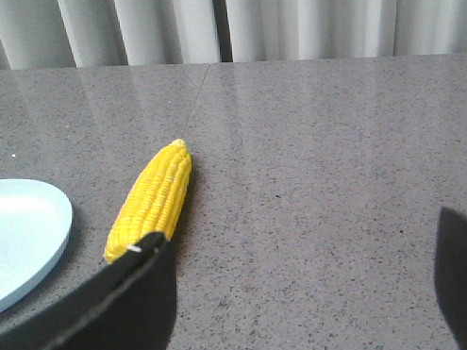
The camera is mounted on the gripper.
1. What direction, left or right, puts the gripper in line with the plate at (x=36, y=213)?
left
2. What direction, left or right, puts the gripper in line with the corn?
left
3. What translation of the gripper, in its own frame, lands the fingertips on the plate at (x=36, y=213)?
left: 25.8 cm / down: 15.8 cm / forward: 29.5 cm
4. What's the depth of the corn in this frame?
roughly 39.0 cm
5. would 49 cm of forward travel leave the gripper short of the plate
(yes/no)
no
